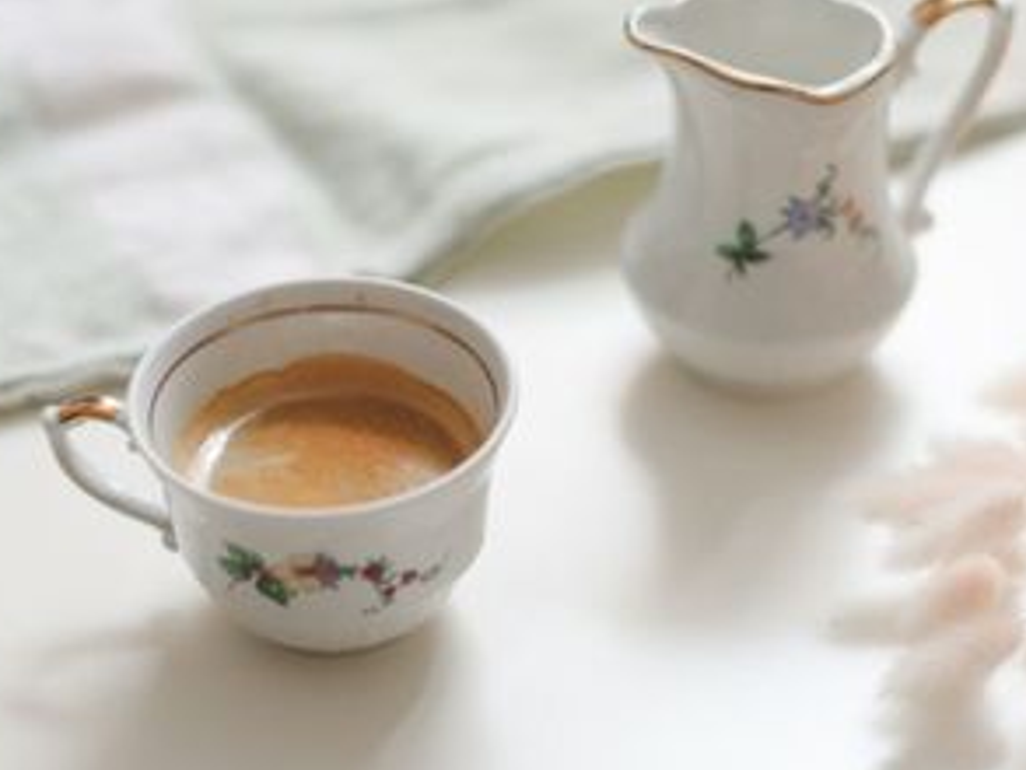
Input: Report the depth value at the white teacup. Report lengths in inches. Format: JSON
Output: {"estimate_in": 21.3}
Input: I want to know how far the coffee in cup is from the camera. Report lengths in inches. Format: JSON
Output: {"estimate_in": 22.9}
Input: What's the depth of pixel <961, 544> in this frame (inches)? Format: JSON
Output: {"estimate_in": 22.9}
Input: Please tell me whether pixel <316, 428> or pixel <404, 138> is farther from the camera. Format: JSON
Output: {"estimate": "pixel <404, 138>"}
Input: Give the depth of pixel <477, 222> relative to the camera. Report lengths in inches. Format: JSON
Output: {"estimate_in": 26.8}
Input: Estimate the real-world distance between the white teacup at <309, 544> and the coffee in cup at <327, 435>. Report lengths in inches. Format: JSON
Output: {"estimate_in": 1.7}
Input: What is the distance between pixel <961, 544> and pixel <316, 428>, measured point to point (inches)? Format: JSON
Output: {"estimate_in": 5.0}
